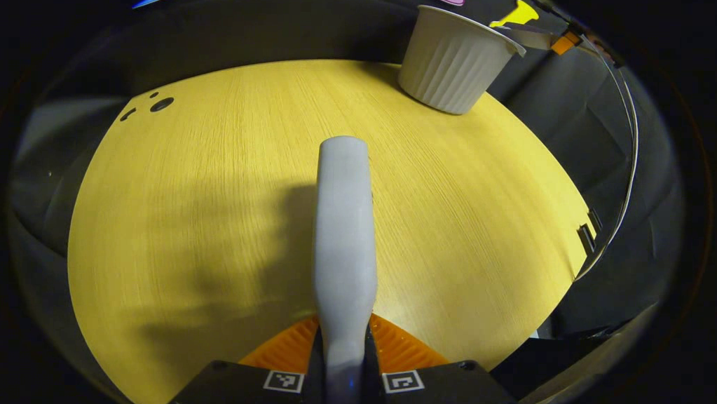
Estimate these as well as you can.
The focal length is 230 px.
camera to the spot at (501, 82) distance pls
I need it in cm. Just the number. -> 63.3
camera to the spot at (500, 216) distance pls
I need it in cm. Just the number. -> 27.1
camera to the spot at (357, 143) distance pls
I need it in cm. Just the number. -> 14.6
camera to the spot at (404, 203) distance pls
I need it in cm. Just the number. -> 24.4
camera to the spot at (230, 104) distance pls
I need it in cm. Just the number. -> 29.3
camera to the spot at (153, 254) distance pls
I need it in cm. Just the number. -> 14.5
